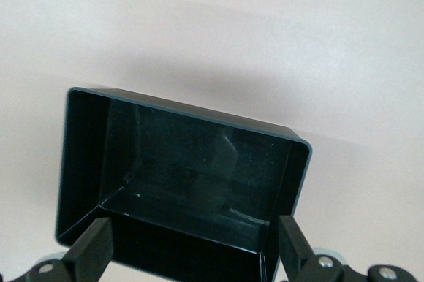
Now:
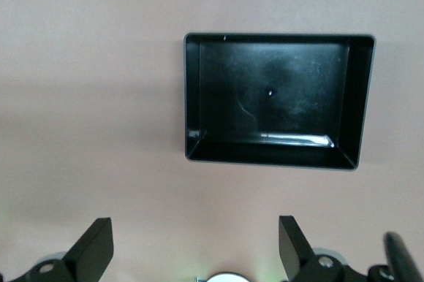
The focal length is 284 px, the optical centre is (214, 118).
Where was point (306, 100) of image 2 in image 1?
[231, 190]
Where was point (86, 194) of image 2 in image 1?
out of view
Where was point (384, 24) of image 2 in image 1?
[340, 118]
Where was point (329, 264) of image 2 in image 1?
on the gripper
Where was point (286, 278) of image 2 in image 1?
on the gripper
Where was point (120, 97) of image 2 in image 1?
[13, 135]
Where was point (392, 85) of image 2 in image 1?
[340, 196]
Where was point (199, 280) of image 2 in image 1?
out of view
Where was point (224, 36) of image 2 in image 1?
[133, 93]
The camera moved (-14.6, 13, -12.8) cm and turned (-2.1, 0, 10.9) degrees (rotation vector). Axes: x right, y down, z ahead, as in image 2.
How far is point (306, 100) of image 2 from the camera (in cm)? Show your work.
Same point in image 1: (231, 190)
Lens distortion: small
With the camera's turn undone = (231, 190) rotated by (2.1, 0, -10.9) degrees = (243, 175)
Shift in y = 175 - 100 = 75 px
Pixels from centre = 175 - 118 = 57 px
Depth = (focal length * move down - pixels from centre * move ahead) / shift = (284 * 13 - 57 * (-12.8)) / 75 = (3692 - (-729.6)) / 75 = 4421.6 / 75 = 59.0 cm
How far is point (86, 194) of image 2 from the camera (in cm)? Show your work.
Same point in image 1: out of view, so can't triangulate
Depth: about 73.2 cm
